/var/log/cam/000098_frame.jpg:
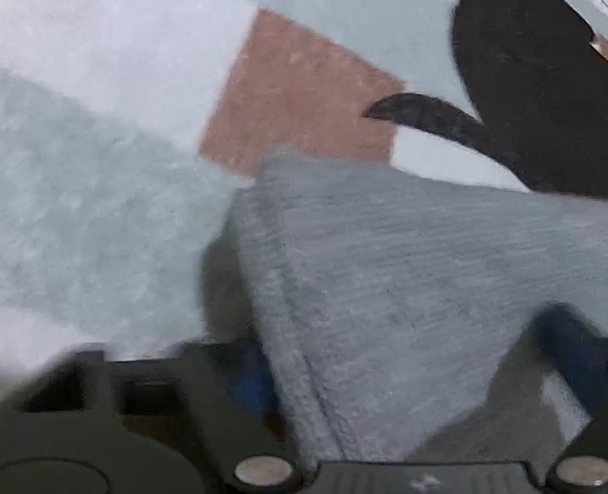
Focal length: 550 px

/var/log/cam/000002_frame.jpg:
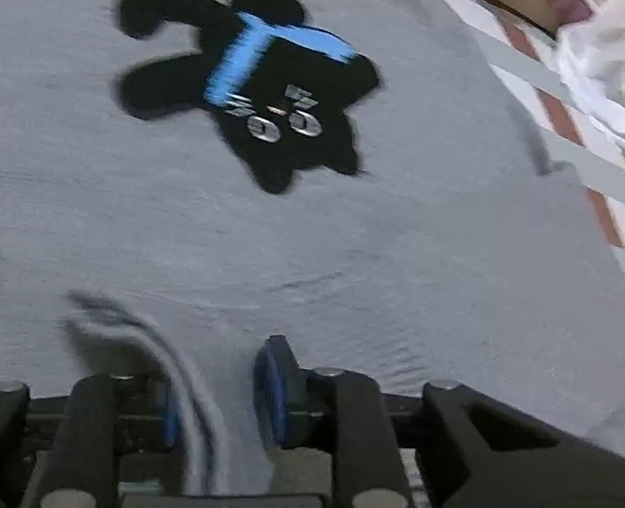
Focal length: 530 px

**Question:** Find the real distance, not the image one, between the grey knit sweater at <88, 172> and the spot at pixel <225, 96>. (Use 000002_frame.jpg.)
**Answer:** Roughly 99mm.

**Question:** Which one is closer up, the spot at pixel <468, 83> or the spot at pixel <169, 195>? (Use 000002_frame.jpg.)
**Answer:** The spot at pixel <169, 195> is closer to the camera.

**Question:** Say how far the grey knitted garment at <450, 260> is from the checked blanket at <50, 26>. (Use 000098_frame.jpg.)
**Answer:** Approximately 149mm.

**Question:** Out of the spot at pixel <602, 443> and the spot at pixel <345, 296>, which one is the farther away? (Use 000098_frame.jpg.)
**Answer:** The spot at pixel <345, 296> is farther.

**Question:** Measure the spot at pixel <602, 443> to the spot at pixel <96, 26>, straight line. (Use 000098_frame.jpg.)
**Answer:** Roughly 184mm.

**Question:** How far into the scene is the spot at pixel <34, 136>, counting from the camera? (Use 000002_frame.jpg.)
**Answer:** The depth is 221mm.

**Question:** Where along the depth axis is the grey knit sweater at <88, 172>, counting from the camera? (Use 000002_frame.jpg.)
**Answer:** Maybe 228mm.

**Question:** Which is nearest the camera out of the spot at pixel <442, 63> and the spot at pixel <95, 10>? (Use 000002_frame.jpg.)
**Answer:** It looks like the spot at pixel <95, 10> is nearer.

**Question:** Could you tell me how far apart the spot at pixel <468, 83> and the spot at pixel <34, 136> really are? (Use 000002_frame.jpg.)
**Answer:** About 375mm apart.

